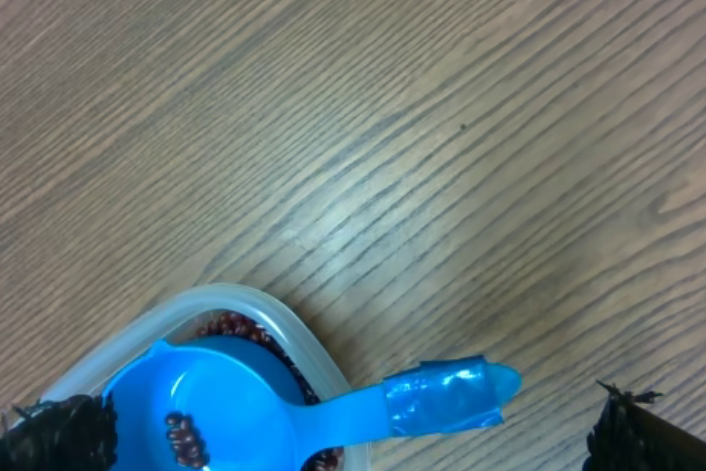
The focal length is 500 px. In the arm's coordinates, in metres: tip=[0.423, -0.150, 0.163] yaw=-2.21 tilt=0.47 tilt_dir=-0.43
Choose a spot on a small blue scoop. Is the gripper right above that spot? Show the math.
Small blue scoop: at (217, 380)
Where the gripper would land: (392, 316)
Error right in the image ~ -0.081 m
Error up in the image ~ -0.027 m
Image right, in the arm's axes = (cos(yaw), sin(yaw)) = (cos(-2.21), sin(-2.21)) = (-0.597, -0.803)
Image up, in the arm's axes = (-sin(yaw), cos(yaw)) = (0.803, -0.597)
Move = error right * image right + error up * image up = -0.081 * (-0.597, -0.803) + (-0.027) * (0.803, -0.597) = (0.027, 0.081) m
Target = tip + move = (0.423, -0.150) + (0.027, 0.081) = (0.450, -0.069) m
Length of the move = sqrt(0.027**2 + 0.081**2) = 0.085 m
Lined up (within 0.02 m)? 0.085 >= 0.02, so no
